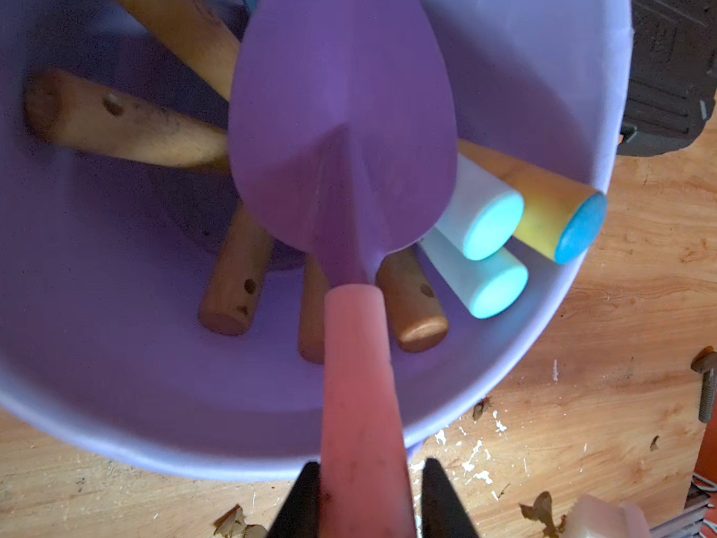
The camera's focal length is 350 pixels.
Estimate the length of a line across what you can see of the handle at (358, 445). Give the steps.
Physical size ~ 1.7 cm
Endpoints: (321, 449), (403, 441)
Size in pixels = sqrt((403 - 321)**2 + (449 - 441)**2) = 82 px
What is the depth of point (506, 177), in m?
0.13
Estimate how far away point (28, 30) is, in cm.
10.9
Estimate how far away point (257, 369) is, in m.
0.14
